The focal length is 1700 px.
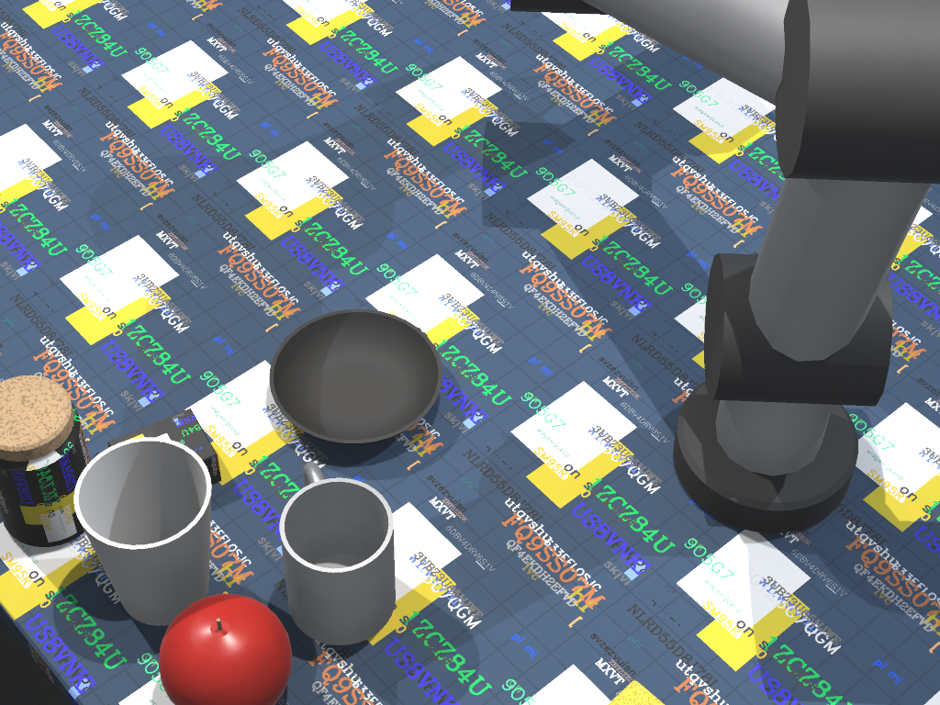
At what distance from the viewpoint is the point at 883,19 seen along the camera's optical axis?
0.806 metres

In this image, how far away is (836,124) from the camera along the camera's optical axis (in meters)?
0.809

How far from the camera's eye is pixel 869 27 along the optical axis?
80.4 cm

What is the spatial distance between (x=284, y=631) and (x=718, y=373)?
0.316 meters

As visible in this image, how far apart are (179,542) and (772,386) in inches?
15.01

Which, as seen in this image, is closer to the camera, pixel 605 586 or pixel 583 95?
pixel 605 586

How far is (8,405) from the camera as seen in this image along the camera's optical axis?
3.589 ft

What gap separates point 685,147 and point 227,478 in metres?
0.490

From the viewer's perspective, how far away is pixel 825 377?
1068 millimetres

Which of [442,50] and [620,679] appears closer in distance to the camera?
[620,679]

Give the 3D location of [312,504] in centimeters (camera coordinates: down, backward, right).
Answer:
(9.8, -110.1, -10.2)

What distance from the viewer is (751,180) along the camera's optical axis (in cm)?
139.9

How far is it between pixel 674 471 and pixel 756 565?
93 mm

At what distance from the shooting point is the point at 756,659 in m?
1.114

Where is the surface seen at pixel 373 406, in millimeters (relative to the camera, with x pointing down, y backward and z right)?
(39, -1237, -70)

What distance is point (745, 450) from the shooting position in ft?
3.792

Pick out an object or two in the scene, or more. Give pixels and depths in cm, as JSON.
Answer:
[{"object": "cup", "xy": [146, 511], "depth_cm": 112.5}, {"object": "mug", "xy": [338, 541], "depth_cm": 114.3}]
